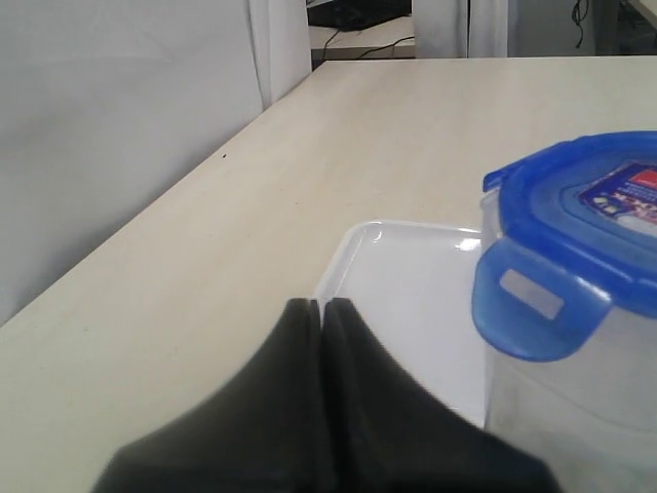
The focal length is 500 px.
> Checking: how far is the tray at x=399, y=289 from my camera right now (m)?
Maybe 0.384 m.
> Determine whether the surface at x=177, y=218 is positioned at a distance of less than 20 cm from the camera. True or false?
False
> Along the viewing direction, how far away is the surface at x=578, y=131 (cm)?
Around 57.6 cm.
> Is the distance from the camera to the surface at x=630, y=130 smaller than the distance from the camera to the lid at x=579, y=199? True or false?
False
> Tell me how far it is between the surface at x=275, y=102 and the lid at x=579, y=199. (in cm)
My estimate is 70.5 cm.
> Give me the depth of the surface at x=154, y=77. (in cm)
Looks like 56.4 cm.
